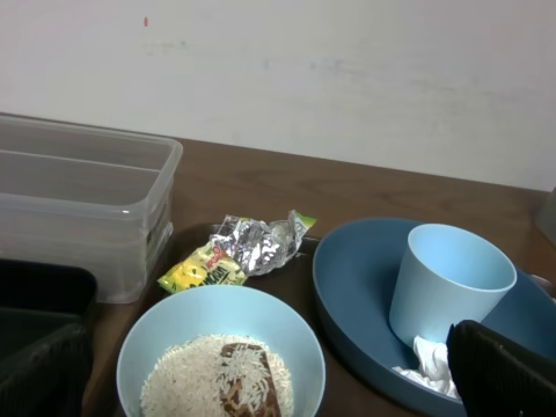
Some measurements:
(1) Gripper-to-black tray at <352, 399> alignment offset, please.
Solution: That's 6 centimeters to the right and 16 centimeters down.
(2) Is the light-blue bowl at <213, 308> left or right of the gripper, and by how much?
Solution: Best guess: 4 centimeters to the left.
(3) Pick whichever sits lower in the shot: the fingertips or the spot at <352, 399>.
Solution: The spot at <352, 399> is lower in the shot.
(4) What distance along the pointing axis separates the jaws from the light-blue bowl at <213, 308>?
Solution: The light-blue bowl at <213, 308> is 14 centimeters ahead.
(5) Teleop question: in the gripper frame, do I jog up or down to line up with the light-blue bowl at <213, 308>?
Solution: In the gripper frame, the vertical direction toward the light-blue bowl at <213, 308> is down.
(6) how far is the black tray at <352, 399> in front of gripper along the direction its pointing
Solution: The black tray at <352, 399>: 11 centimeters.
